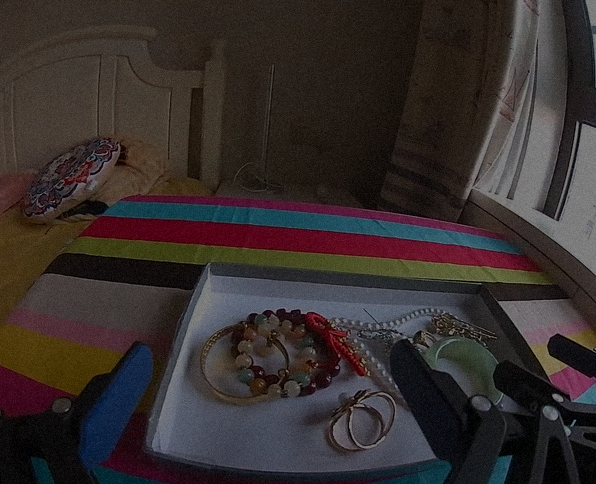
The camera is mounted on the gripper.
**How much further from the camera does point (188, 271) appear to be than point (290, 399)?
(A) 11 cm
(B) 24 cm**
(A) 11 cm

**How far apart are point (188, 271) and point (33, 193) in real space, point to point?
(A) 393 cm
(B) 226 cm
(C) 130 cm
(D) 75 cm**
(D) 75 cm

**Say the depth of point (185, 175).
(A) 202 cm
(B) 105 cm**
(B) 105 cm

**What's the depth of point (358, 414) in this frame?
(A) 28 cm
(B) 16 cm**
(B) 16 cm

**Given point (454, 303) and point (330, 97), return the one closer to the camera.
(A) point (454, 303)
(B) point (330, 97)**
(A) point (454, 303)

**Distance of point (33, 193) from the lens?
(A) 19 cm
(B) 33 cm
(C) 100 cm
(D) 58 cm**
(D) 58 cm

